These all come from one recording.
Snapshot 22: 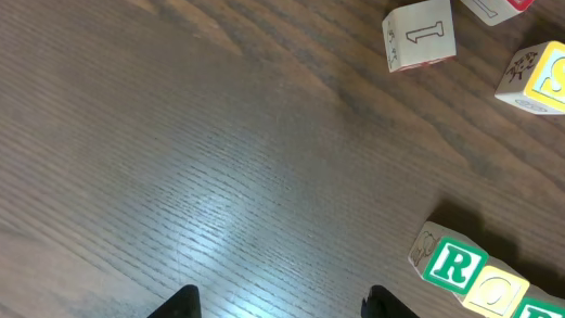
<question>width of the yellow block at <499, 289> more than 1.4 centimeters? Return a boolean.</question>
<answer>true</answer>
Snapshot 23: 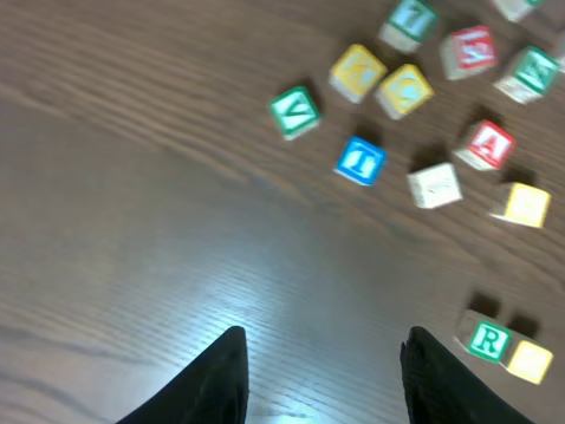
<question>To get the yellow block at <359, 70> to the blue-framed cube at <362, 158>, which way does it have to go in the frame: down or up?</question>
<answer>down</answer>
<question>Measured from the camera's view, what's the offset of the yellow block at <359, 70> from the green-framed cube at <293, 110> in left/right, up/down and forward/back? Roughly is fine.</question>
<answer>right: 5 centimeters, up: 3 centimeters, forward: 0 centimeters</answer>
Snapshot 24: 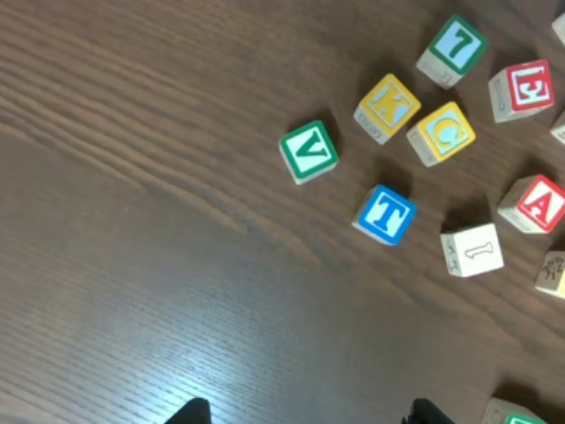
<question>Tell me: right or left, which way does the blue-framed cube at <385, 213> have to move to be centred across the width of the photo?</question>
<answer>left</answer>
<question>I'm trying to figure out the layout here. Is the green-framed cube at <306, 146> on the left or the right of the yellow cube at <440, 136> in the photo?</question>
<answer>left</answer>
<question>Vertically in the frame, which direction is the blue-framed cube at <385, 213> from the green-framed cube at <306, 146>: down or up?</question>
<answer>down</answer>
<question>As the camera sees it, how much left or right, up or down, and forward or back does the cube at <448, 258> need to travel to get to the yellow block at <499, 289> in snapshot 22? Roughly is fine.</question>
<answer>right: 3 centimeters, down: 2 centimeters, forward: 0 centimeters</answer>
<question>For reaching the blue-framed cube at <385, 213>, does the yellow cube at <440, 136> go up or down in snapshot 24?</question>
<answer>down</answer>
